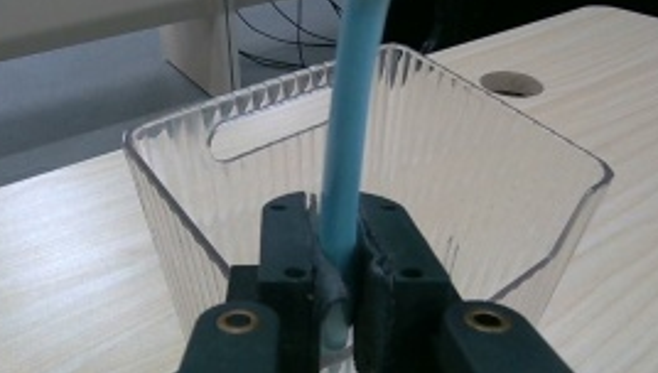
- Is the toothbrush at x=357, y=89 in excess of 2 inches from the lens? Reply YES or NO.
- YES
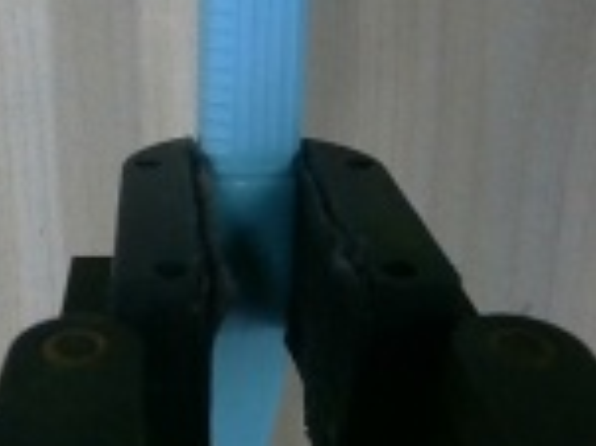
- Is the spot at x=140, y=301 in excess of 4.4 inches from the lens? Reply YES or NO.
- NO
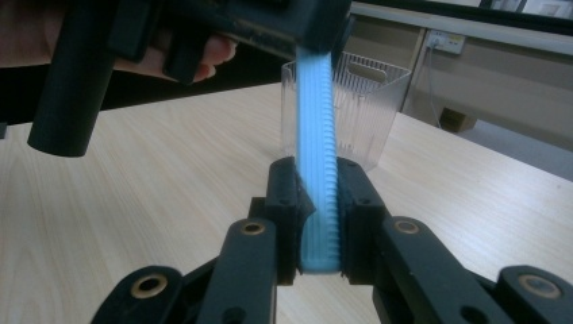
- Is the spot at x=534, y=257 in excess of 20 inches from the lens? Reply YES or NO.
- NO
